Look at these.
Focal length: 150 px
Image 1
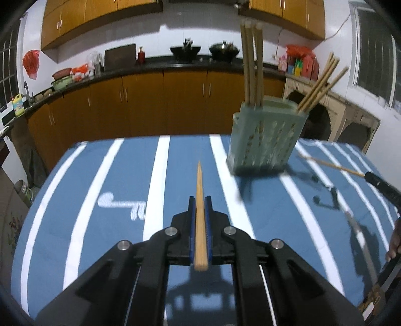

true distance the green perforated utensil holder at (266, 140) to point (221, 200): 127 mm
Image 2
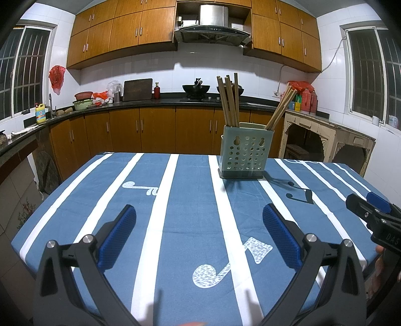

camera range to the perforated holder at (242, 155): 386 mm
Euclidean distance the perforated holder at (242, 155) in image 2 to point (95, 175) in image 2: 423 mm
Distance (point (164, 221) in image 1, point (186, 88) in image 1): 1264 mm
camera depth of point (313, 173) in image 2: 466 mm
